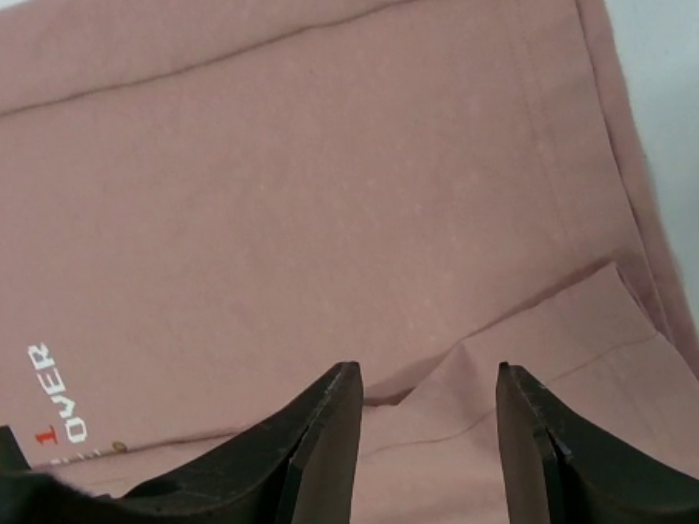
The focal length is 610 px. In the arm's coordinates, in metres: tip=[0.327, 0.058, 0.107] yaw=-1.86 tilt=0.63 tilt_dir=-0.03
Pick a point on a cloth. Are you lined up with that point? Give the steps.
Cloth: pixel (254, 156)
Going straight down, the gripper lands at: (478, 278)
Gap right in the image ≈ -0.095 m
Gap up in the image ≈ 0.050 m
Image right, in the arm's axes = (cos(yaw), sin(yaw)) = (cos(-1.86), sin(-1.86)) = (-0.285, -0.958)
Image up, in the arm's axes = (-sin(yaw), cos(yaw)) = (0.958, -0.285)
Move = gap right · image right + gap up · image up = -0.095 · (-0.285, -0.958) + 0.050 · (0.958, -0.285) = (0.075, 0.077) m
Target = tip + move = (0.327, 0.058) + (0.075, 0.077) = (0.402, 0.135) m
Distance to move = √(0.075² + 0.077²) = 0.107 m
Lined up (within 0.02 m)? 0.107 ≥ 0.02, so no
